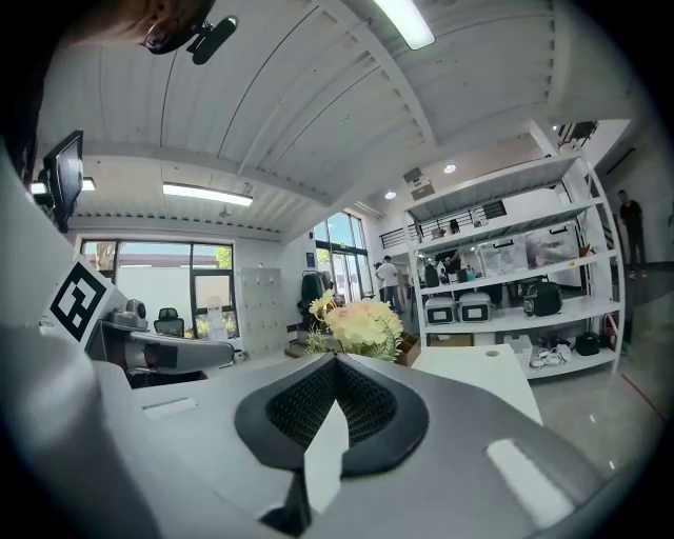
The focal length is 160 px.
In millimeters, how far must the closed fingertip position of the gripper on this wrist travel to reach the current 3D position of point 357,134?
2162

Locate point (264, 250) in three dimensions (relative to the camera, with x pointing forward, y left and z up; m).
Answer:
(3.563, 1.713, 0.569)

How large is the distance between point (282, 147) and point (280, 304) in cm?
276.8

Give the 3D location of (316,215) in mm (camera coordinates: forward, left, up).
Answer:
(2924, 394, 1125)

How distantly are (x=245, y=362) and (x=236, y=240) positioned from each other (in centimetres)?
251.1

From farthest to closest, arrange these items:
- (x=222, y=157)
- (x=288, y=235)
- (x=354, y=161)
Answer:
(x=288, y=235), (x=354, y=161), (x=222, y=157)

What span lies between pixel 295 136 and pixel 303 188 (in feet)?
2.997

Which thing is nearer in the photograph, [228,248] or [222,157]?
[222,157]

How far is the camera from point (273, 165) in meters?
1.751

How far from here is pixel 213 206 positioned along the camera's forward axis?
2.234 meters

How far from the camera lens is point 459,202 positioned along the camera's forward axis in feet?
4.317

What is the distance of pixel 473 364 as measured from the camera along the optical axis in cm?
42.9

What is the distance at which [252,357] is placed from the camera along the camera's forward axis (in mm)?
2594

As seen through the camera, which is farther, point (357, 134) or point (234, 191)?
point (234, 191)

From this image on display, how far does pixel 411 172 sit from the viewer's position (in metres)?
1.489

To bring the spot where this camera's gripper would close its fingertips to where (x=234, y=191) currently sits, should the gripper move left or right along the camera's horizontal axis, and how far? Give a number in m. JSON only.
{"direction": "left", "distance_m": 1.562}

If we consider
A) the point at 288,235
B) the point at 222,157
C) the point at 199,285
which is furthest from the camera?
the point at 288,235

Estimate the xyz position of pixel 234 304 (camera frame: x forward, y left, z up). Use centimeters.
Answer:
(309.0, 223.9, -67.2)

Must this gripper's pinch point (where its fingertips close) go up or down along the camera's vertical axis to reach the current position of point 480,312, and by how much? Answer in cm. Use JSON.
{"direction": "down", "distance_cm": 26.5}

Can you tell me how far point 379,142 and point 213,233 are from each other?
334.1 cm

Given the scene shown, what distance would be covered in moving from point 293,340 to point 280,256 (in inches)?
82.04

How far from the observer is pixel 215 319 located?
7.641ft

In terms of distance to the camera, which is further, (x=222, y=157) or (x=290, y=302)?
(x=290, y=302)

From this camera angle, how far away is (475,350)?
52.0 centimetres

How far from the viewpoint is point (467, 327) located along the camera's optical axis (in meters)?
1.064

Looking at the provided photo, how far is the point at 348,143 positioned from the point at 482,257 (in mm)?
1882

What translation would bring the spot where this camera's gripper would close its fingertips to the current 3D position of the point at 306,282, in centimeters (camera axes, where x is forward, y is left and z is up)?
(387.9, 75.5, -16.9)
